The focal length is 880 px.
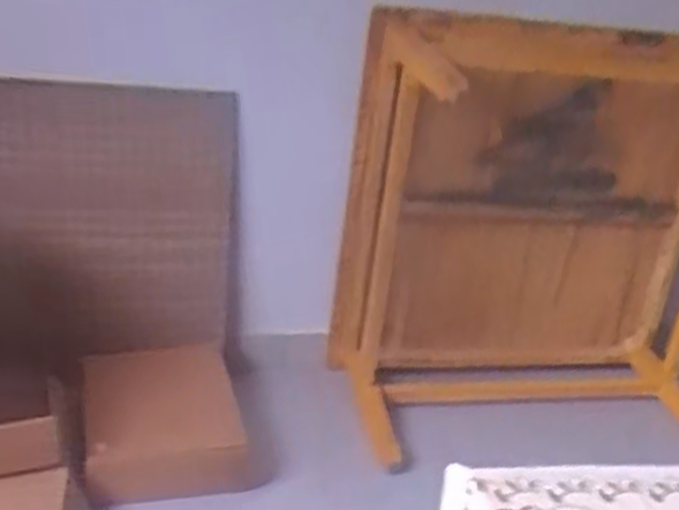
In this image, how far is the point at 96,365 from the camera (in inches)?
60.98

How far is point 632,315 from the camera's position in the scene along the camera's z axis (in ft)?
6.256

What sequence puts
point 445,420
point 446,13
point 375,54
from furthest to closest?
1. point 445,420
2. point 375,54
3. point 446,13

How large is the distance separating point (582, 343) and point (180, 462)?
95.6 centimetres

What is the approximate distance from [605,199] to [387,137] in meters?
0.458

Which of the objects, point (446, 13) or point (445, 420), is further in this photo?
point (445, 420)

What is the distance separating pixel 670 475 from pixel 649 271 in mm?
1204

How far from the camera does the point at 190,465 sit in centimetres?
147.7

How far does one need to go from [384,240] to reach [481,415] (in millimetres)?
414

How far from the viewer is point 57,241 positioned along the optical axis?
1695mm

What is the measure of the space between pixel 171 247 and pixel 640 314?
1015 millimetres

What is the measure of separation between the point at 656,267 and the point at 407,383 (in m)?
0.583

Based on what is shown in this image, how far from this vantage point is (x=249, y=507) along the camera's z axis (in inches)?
56.93

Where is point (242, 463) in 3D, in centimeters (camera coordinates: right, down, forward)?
(-16.2, 35.0, 148.9)

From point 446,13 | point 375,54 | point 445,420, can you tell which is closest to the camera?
point 446,13

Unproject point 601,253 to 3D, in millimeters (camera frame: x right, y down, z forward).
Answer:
(551, -4, 1818)

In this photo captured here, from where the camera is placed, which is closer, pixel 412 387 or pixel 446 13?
pixel 446 13

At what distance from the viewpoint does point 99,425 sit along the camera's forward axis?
1.474m

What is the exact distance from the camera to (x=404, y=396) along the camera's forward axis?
1780 millimetres

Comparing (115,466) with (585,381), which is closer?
(115,466)

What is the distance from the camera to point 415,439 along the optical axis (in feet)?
5.923

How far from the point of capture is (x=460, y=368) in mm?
1882

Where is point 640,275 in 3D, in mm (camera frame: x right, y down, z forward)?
(643, 43, 1840)
